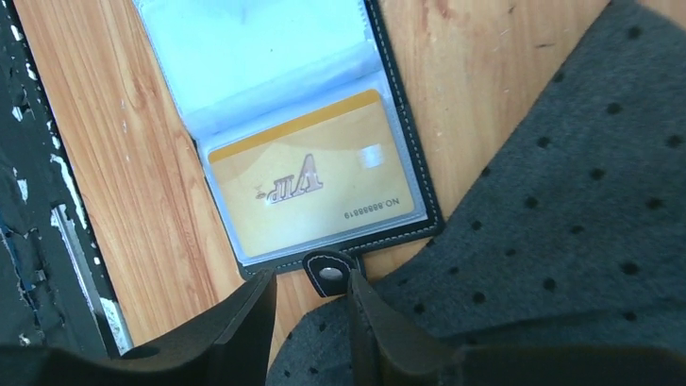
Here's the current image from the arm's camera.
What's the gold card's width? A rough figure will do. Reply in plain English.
I'd estimate 2in.
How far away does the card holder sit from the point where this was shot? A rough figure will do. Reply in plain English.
Depth: 7in.
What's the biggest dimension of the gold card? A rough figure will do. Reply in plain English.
Probably 3in.
